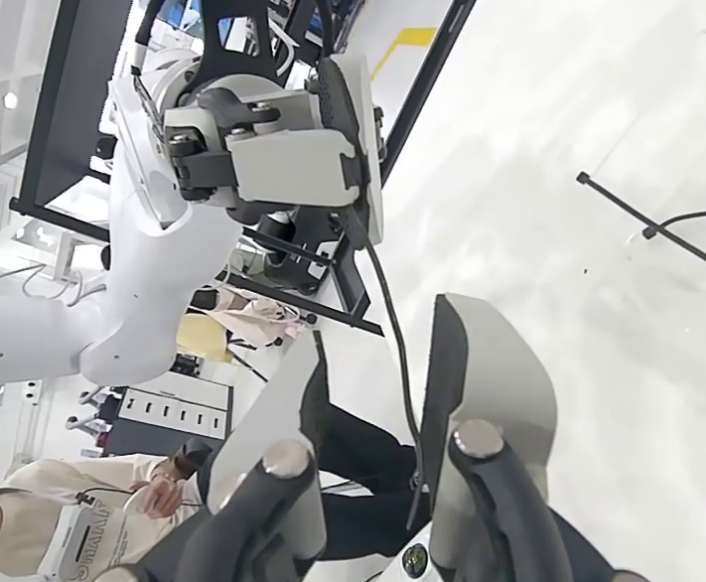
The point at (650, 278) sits 215 millimeters from the camera.
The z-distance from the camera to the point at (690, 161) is 213 millimeters.
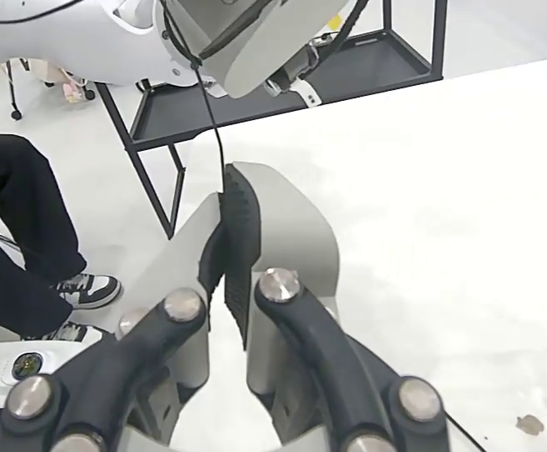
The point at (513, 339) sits 288 millimeters from the camera.
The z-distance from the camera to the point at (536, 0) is 1342 millimeters.
